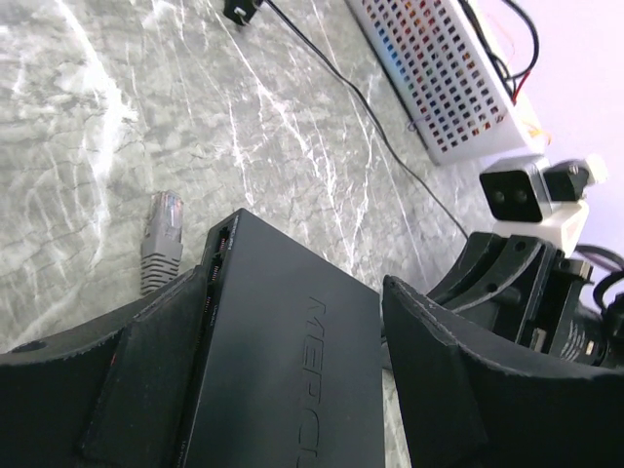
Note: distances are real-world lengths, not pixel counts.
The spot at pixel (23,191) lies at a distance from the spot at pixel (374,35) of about 43 cm.
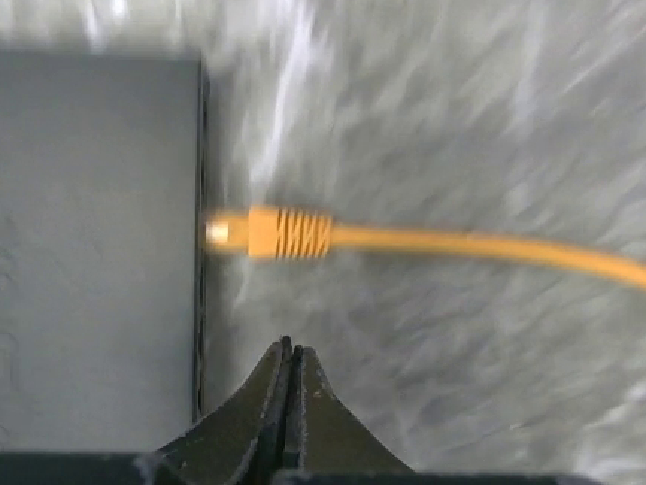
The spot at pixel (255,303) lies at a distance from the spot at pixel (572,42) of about 12 cm.
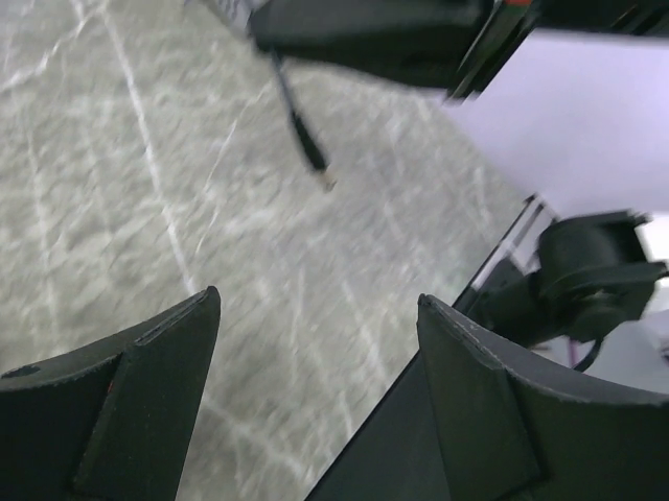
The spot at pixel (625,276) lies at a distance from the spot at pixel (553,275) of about 5 cm.
